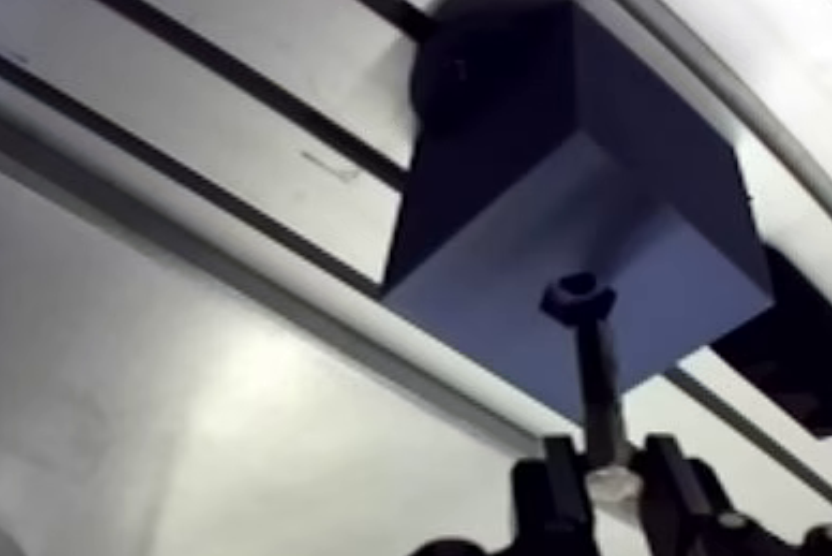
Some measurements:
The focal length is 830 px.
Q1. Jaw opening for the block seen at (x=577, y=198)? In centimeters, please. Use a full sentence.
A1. Measured across, the block seen at (x=577, y=198) comes to 11 cm.

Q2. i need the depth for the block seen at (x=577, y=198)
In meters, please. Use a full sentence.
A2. In camera coordinates, the block seen at (x=577, y=198) has a depth of 0.18 m.

